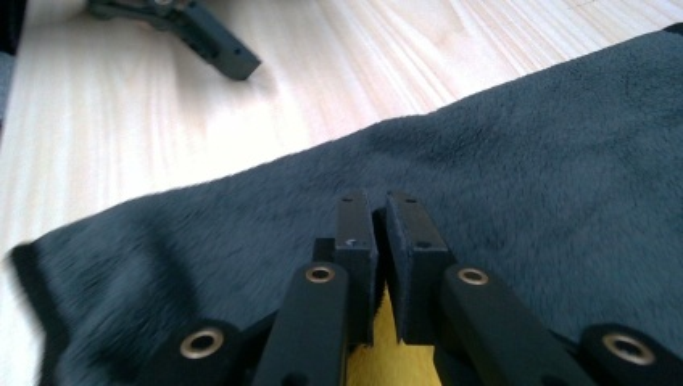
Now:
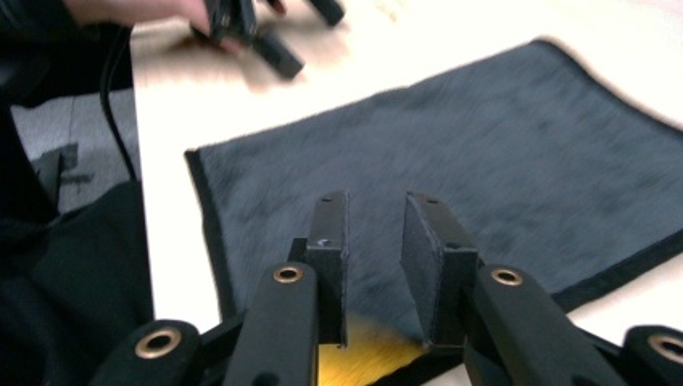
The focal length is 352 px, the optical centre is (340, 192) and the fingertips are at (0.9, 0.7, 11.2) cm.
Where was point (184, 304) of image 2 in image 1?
out of view
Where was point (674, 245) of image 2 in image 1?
out of view
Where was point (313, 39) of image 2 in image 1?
[290, 7]
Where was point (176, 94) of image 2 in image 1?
[73, 108]
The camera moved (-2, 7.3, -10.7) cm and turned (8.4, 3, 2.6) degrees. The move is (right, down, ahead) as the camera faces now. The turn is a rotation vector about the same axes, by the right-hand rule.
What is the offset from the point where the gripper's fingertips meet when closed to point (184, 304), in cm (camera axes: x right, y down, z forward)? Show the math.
Same point in image 1: out of view, so can't triangulate
Estimated depth ≈ 18.3 cm
Right of the camera = (x - centre x) × depth / focal length = (184 - 340) × 18.3 / 352 = -8.1 cm
Down from the camera = (y - centre y) × depth / focal length = (304 - 192) × 18.3 / 352 = 5.8 cm
Offset = (right, down, depth) - fingertips = (-8.1, 5.8, 18.3) - (0.9, 0.7, 11.2) = (-9.0, 5.1, 7.1) cm
Between the fingers? no
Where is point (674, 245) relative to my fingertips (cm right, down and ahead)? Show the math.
Same point in image 1: out of view, so can't triangulate
Estimated depth ≈ 18.2 cm
Right of the camera = (x - centre x) × depth / focal length = (674 - 340) × 18.2 / 352 = 17.3 cm
Down from the camera = (y - centre y) × depth / focal length = (245 - 192) × 18.2 / 352 = 2.7 cm
Offset = (right, down, depth) - fingertips = (17.3, 2.7, 18.2) - (0.9, 0.7, 11.2) = (16.4, 2.0, 7.0) cm
Between the fingers? no
